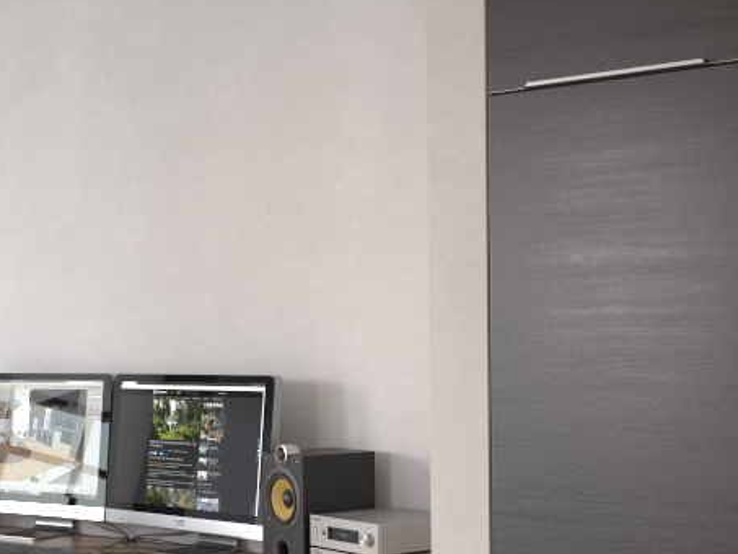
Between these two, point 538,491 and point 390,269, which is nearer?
point 538,491

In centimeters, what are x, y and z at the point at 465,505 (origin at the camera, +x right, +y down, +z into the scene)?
(21, 50, 311)

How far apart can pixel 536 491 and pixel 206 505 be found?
142 centimetres

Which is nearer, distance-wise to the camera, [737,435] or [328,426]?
[737,435]

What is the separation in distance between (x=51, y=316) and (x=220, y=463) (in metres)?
1.03

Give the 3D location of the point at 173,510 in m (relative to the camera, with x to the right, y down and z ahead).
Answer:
(-0.58, 0.69, 4.24)

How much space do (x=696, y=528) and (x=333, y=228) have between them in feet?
5.38

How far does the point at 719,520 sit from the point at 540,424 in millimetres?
430

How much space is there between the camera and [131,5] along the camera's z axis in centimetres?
464

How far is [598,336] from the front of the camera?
2.94 meters

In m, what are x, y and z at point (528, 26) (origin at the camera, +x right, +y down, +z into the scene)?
(0.33, -0.52, 3.06)

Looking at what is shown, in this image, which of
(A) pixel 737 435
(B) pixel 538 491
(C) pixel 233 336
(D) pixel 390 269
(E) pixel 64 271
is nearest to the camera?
(A) pixel 737 435

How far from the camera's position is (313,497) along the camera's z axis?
3804 millimetres

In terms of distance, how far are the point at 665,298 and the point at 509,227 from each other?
1.28 feet

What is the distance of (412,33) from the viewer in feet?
13.0

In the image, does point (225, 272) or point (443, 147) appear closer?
point (443, 147)

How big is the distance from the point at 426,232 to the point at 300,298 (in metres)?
0.47

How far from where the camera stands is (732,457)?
9.04ft

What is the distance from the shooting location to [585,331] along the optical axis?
295 cm

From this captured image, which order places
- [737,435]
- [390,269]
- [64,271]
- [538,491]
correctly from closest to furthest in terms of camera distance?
[737,435] < [538,491] < [390,269] < [64,271]

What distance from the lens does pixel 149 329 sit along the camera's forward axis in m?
4.55

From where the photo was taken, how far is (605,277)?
2.93 meters

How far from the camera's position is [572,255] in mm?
2979
